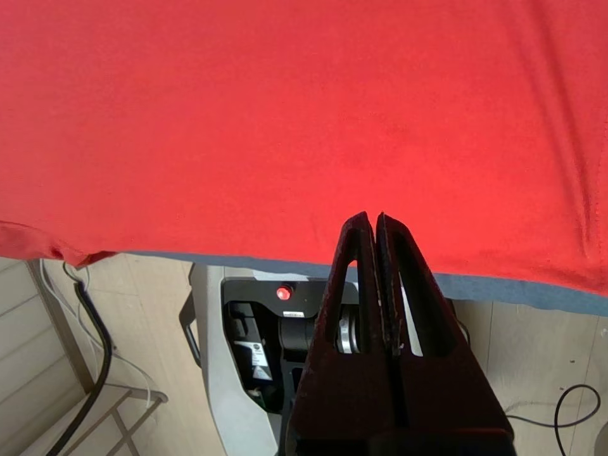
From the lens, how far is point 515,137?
0.664 feet

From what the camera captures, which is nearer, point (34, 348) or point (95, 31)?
point (95, 31)

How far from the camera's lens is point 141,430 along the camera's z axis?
1.55m

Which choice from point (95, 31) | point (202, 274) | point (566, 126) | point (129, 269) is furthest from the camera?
point (129, 269)

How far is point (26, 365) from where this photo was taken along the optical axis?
4.539 feet

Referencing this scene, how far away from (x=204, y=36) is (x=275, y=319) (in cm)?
66.1

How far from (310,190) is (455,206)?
9.1cm

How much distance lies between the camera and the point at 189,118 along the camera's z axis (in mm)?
272

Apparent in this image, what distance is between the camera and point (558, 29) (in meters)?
0.18

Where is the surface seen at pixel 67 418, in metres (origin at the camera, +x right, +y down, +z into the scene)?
(-0.808, 0.655, 1.467)

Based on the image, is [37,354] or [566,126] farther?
[37,354]

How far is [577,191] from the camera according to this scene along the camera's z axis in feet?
0.64

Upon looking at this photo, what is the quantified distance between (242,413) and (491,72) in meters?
0.87

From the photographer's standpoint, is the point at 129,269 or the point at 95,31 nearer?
the point at 95,31

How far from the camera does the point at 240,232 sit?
0.29 meters

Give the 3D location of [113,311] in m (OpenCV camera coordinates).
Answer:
(-0.605, 0.268, 1.355)

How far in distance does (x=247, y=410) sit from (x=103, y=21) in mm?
808

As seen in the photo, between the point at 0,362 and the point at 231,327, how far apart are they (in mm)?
949

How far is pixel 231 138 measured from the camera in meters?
0.27

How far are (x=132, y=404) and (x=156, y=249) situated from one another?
138.8cm

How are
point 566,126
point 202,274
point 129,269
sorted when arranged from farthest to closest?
point 129,269 > point 202,274 > point 566,126

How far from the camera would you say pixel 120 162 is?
0.30 metres

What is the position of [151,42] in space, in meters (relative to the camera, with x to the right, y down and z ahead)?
(-0.092, -0.113, 0.257)
